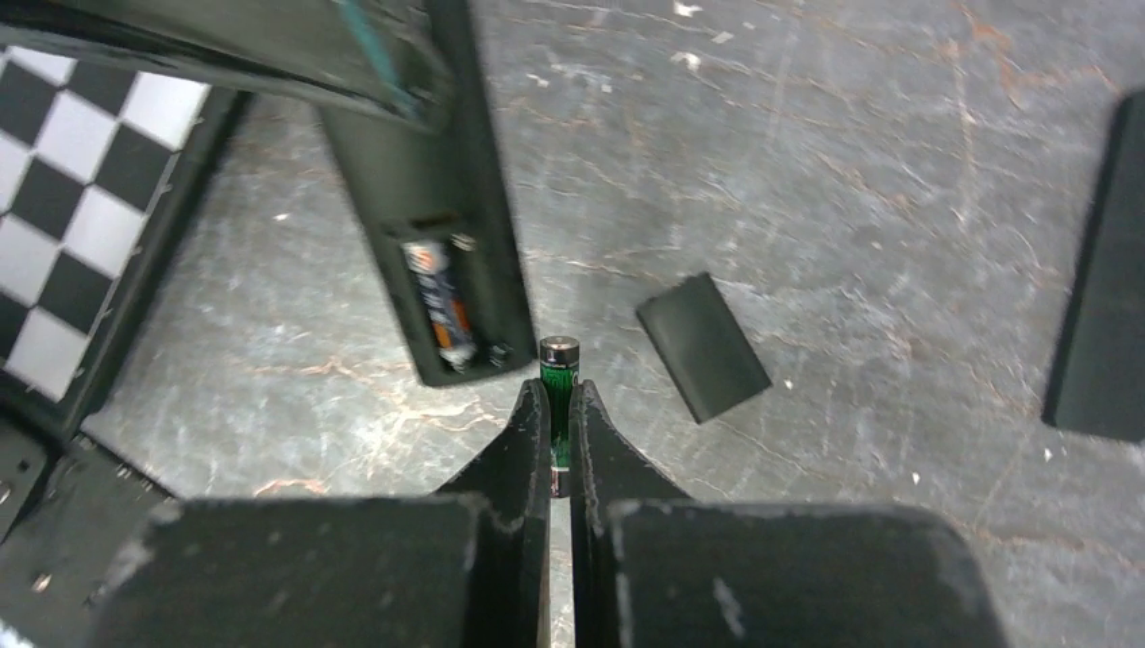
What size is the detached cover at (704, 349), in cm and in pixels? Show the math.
True span ≈ 6.1 cm
Edges: (671, 289), (735, 405)
Apparent span = √((735 − 671)² + (405 − 289)²) = 132 px
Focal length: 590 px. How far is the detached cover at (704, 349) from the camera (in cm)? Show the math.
Distance from the camera = focal length × true span / apparent span = 590 × 6.1 / 132 = 27.3 cm
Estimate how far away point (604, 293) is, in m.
0.284
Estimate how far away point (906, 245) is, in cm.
26.7
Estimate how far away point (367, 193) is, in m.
0.138
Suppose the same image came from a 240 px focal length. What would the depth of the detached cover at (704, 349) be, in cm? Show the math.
Distance from the camera = focal length × true span / apparent span = 240 × 6.1 / 132 = 11.1 cm
